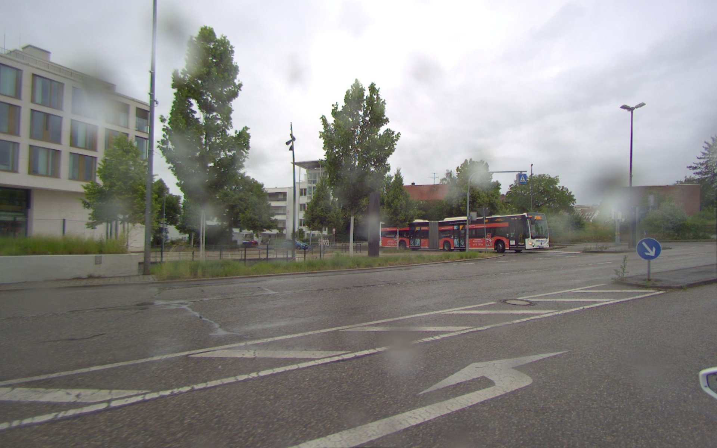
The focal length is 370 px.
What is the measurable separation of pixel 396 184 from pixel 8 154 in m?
35.7

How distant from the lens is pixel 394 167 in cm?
3513

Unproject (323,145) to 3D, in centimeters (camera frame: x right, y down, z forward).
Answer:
(-160, -331, 1558)

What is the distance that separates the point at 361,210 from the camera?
58216 mm

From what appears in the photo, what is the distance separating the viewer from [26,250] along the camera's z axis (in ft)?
31.8

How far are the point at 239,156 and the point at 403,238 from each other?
89.1ft

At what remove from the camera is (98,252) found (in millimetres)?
10251

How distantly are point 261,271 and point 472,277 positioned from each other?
21.6ft

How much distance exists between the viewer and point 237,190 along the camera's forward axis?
209 ft

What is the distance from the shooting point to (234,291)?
8489 millimetres

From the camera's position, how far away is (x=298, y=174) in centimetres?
7601

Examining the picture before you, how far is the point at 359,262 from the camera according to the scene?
14180 mm

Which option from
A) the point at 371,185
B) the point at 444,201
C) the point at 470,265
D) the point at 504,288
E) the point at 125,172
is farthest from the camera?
the point at 444,201

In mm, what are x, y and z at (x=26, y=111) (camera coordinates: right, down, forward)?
(-31279, -10332, 34379)

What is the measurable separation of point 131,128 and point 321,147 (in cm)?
3800

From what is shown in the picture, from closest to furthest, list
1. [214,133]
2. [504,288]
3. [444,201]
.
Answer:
[504,288]
[214,133]
[444,201]

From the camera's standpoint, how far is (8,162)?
110ft

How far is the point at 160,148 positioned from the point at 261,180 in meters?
31.5

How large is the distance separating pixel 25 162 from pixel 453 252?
131 ft

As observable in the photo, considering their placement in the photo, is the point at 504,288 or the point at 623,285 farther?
the point at 623,285

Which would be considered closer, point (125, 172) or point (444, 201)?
point (125, 172)

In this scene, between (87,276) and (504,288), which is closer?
(504,288)

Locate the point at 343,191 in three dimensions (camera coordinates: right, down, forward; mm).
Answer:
(-821, -1540, 16851)
